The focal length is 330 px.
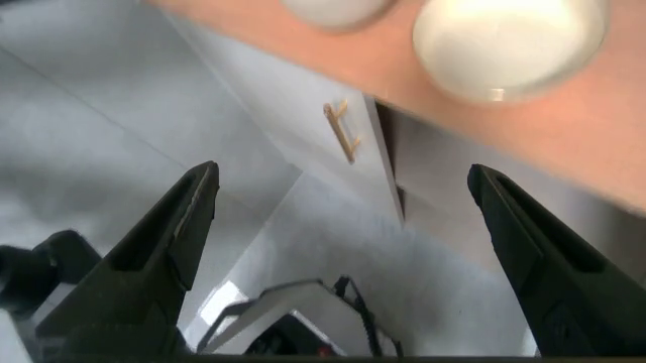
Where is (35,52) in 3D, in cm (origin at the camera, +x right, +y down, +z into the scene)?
(-41.6, -18.8, 47.9)

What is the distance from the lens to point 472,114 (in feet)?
0.963

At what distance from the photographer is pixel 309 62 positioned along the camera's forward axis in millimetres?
377

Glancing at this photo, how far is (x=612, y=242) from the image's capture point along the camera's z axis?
0.524 metres

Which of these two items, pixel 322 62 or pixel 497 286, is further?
pixel 497 286

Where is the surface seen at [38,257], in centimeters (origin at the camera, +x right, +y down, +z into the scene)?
(-39.7, 10.7, 46.1)

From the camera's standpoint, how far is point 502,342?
84.5 cm

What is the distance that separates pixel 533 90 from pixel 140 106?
630 mm

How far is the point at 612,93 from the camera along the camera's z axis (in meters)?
0.270

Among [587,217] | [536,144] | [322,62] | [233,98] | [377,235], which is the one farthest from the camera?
[377,235]

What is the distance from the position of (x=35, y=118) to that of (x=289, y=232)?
2.566ft

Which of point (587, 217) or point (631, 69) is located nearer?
point (631, 69)

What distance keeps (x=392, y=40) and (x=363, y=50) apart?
0.105 ft

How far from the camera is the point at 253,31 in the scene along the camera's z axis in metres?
0.429

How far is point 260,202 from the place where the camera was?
3.442ft

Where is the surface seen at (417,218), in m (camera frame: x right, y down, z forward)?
(0.266, 0.103, 0.920)

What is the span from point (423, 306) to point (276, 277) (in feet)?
1.597

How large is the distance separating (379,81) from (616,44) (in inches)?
8.14

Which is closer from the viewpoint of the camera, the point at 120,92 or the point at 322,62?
the point at 322,62

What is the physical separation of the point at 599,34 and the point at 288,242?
1011mm

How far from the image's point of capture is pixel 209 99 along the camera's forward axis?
2.367 ft

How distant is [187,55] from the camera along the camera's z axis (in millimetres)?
635

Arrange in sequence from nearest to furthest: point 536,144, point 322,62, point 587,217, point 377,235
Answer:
point 536,144 → point 322,62 → point 587,217 → point 377,235
